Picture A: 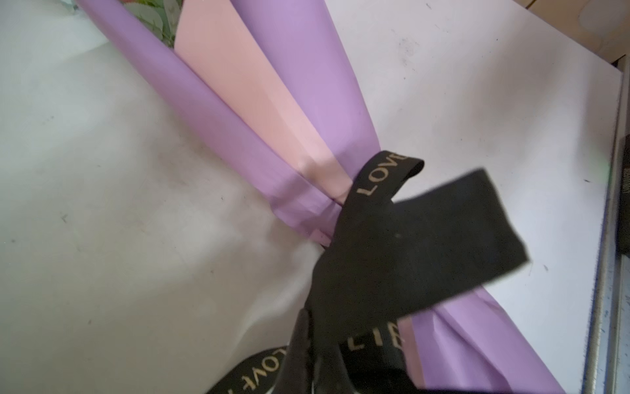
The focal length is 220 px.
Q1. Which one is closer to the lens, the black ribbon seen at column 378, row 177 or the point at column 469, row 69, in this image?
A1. The black ribbon seen at column 378, row 177.

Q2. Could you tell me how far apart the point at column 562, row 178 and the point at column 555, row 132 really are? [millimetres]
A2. 67 mm.

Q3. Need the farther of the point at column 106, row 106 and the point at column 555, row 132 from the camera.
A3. The point at column 555, row 132.

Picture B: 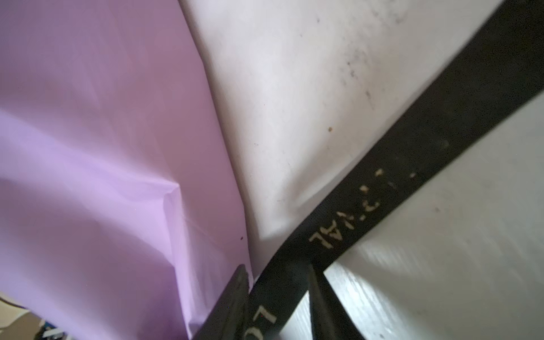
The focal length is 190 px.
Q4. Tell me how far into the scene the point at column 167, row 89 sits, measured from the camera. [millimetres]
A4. 111 mm.

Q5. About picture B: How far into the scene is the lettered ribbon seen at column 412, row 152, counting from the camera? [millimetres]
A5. 71 mm.

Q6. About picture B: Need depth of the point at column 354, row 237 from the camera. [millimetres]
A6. 88 mm.

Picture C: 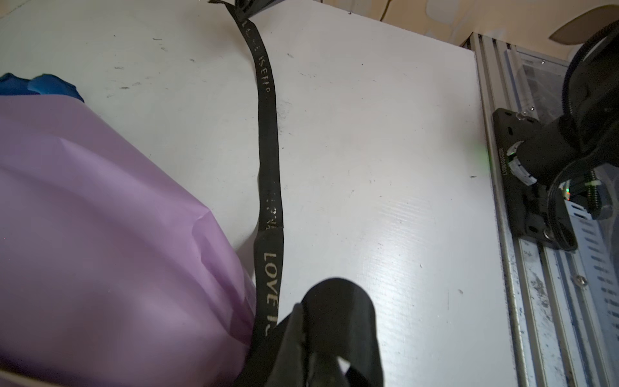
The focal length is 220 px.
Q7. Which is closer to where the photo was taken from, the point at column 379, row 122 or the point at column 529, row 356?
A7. The point at column 529, row 356.

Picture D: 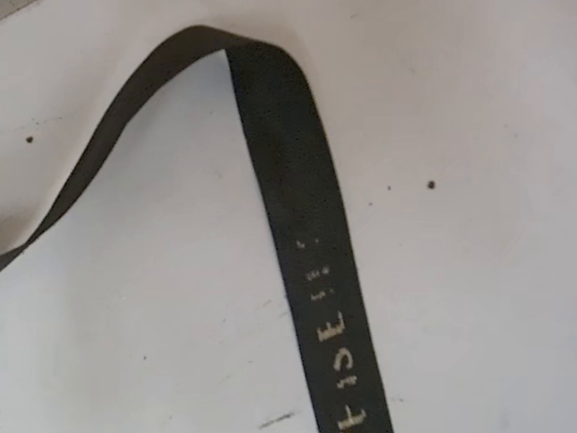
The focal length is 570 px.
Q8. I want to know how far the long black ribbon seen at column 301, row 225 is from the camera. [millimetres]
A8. 191 mm.

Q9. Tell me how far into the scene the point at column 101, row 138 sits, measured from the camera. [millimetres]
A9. 164 mm.

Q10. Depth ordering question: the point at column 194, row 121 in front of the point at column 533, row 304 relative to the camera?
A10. Yes.

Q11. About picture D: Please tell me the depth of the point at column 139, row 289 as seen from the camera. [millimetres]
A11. 171 mm.

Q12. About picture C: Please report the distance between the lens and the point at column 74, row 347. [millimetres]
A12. 92 mm.

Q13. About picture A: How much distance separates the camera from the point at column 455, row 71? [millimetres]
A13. 294 mm.

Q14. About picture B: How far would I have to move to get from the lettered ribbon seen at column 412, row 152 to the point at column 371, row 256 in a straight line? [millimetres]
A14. 48 mm.

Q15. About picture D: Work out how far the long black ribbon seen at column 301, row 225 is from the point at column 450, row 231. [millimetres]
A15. 54 mm.

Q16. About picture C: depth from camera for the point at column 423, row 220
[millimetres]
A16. 246 mm.

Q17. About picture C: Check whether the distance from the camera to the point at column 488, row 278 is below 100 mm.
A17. No.

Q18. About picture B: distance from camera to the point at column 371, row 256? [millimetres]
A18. 89 mm.

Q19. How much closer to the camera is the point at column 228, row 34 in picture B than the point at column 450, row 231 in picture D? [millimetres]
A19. 90 mm.

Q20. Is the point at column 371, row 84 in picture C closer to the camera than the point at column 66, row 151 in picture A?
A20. No.

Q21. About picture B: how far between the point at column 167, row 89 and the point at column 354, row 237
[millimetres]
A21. 126 mm.

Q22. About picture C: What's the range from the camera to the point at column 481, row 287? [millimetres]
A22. 222 mm.

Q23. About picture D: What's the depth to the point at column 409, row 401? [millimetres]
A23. 209 mm.

